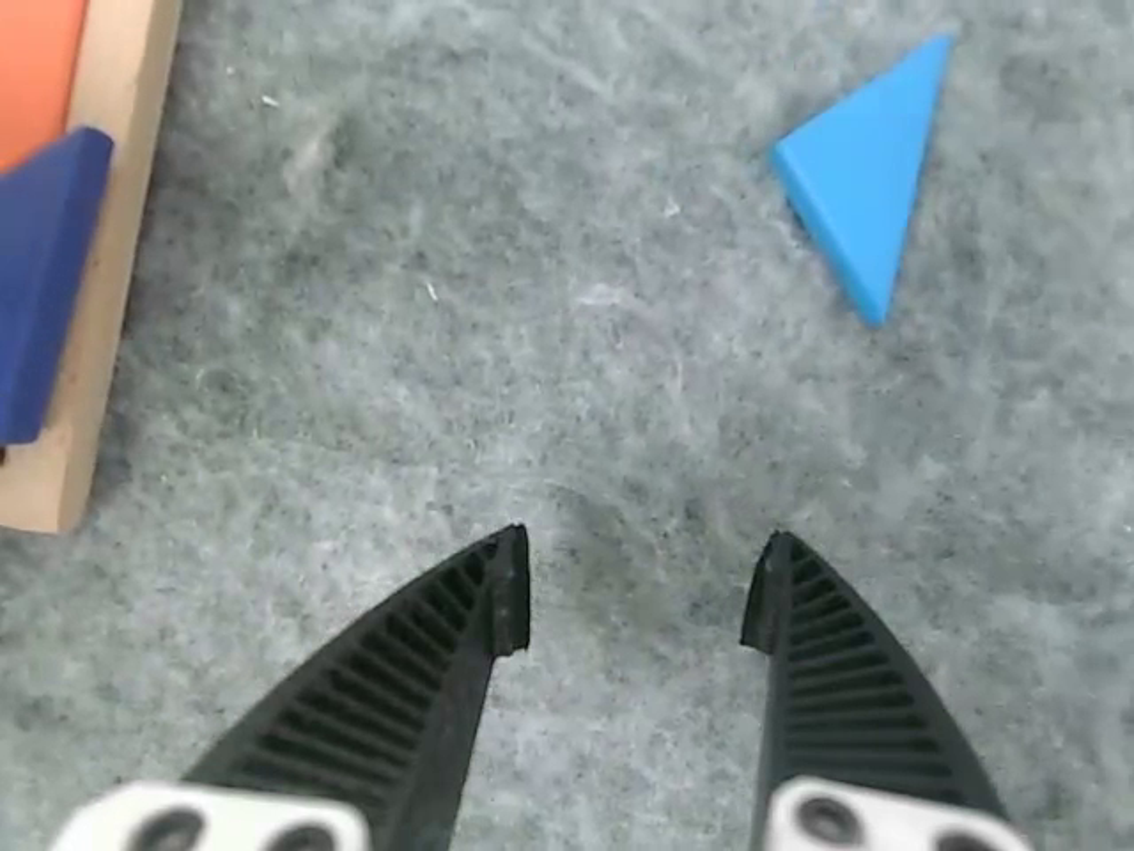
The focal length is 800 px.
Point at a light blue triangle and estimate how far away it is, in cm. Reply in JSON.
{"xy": [869, 179], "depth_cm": 13.1}
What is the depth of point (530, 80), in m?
0.14
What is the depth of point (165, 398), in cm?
13.5
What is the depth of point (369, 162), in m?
0.13
